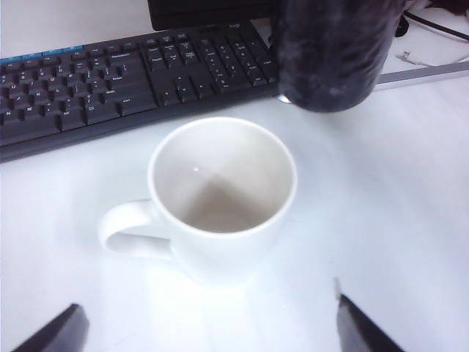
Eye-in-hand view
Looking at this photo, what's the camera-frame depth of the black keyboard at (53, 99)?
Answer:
345 mm
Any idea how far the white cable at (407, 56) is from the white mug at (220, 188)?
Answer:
346 mm
